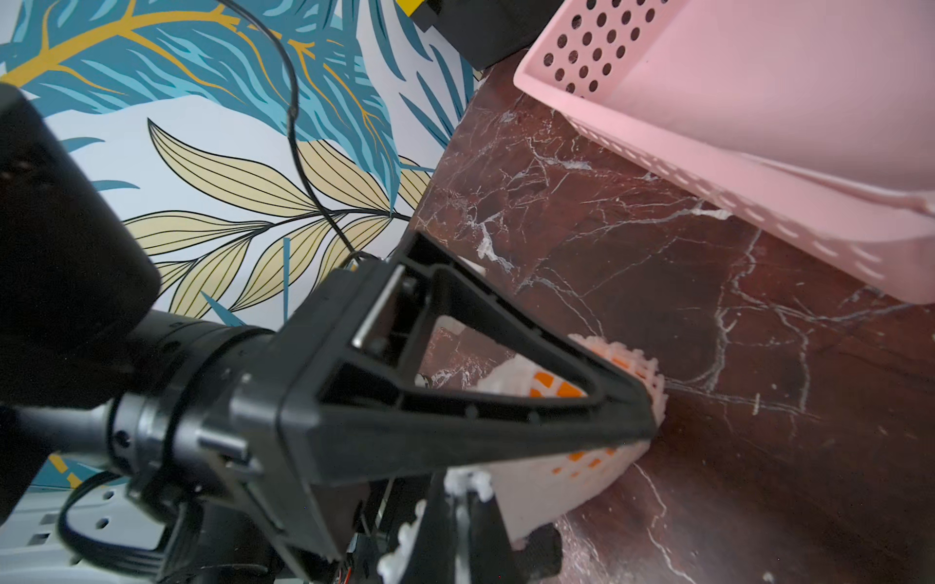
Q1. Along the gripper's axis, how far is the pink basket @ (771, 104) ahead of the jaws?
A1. Approximately 15.1 cm.

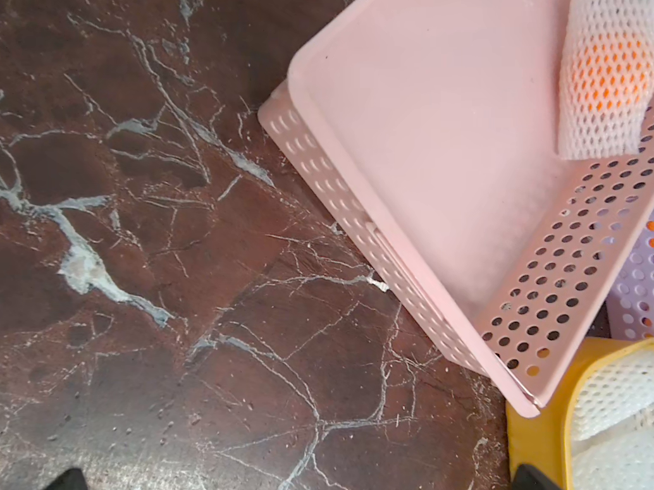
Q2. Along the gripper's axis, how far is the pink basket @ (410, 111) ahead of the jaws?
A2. Approximately 27.2 cm.

